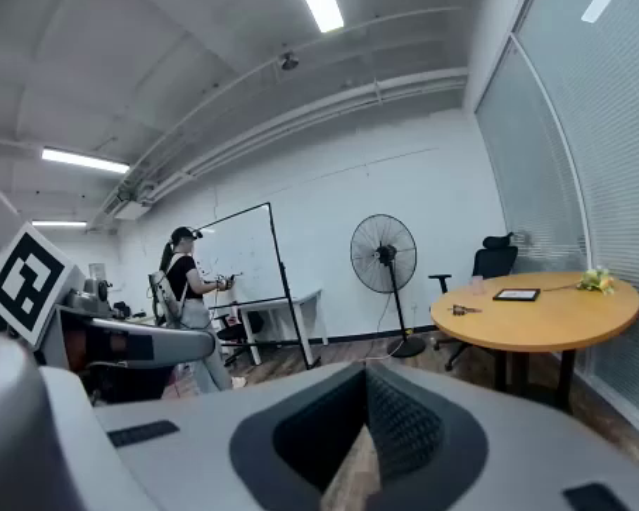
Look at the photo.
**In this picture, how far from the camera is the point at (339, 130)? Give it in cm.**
Looks like 251.0 cm.

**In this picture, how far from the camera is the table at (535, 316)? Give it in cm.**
Looks like 49.0 cm.

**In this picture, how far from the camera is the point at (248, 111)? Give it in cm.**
Looks like 256.7 cm.

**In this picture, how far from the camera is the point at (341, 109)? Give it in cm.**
Looks like 207.2 cm.

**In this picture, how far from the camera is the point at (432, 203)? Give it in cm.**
Looks like 205.8 cm.

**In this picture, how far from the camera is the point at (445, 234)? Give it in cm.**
Looks like 200.7 cm.

